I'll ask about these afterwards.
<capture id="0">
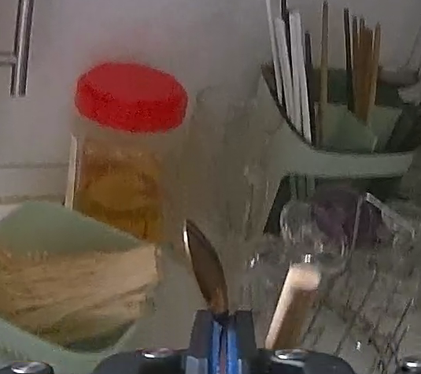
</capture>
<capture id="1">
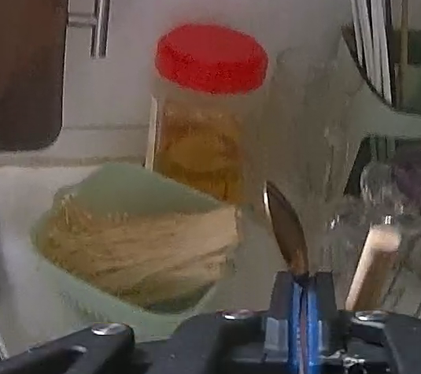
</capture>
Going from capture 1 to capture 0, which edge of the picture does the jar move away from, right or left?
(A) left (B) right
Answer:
(B)
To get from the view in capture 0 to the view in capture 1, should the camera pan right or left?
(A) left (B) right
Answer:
(A)
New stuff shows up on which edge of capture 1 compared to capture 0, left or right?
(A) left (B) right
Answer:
(A)
